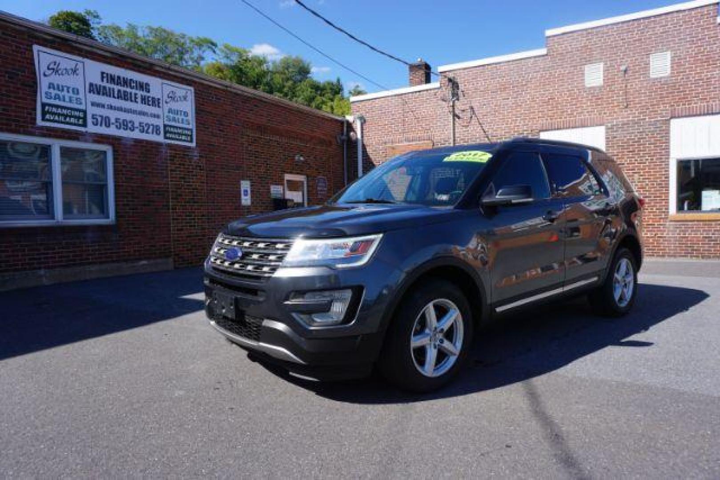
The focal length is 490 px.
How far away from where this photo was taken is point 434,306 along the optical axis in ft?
11.4

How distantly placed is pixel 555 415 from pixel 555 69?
11532 millimetres

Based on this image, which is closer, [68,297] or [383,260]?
[383,260]

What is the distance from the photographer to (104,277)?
888 cm

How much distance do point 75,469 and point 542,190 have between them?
159 inches

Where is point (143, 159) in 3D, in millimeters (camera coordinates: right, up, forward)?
(-4281, 1587, 9617)

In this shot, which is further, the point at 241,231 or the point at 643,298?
the point at 643,298

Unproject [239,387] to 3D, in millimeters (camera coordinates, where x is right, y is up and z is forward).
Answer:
(-877, -1076, 3541)

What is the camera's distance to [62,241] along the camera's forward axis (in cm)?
829

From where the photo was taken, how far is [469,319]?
3.59m

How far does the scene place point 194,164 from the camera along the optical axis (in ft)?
35.1

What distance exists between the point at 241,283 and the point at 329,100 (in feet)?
159

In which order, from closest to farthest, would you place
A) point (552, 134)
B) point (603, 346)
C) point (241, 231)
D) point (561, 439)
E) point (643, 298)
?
point (561, 439), point (241, 231), point (603, 346), point (643, 298), point (552, 134)

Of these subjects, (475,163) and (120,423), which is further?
(475,163)

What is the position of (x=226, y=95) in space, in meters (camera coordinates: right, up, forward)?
(-3.13, 3.39, 11.38)

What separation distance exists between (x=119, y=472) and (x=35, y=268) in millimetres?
6890

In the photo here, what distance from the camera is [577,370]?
382 centimetres

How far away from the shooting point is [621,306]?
216 inches

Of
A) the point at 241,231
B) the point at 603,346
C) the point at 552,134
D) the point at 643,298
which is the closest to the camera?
the point at 241,231

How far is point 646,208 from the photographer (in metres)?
11.7

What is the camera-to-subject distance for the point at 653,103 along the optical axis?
11.4 metres

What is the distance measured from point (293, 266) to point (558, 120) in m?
11.4

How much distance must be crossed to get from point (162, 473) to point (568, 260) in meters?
3.73
